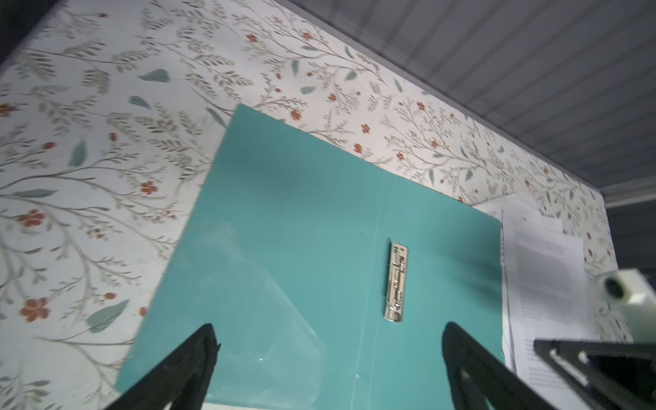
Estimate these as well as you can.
[request] How far sideways must you move the gripper to be aligned with the teal folder located at (276, 271)? No need to be exact.
[reply] left 0.06 m
[request] In this picture, how far from the camera is the metal clip located at (399, 251)? No need to be exact.
[reply] 0.34 m
[request] Checking alignment with the metal clip located at (399, 251): does the arm go left or right?
[reply] right
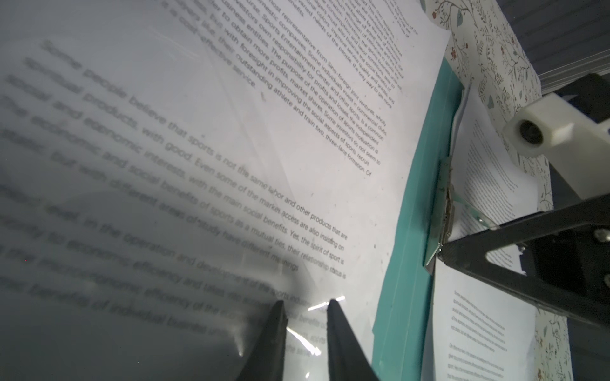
[request] How far sideways must you move the gripper to be aligned with the teal folder located at (401, 320)? No need to be exact.
[reply] right 0.07 m
[request] In this picture, how far from the camera is the sheet located at (210, 130)? No need to be exact.
[reply] 0.09 m
[request] Checking alignment with the sheet located at (210, 130): does the arm go left or right?
[reply] left
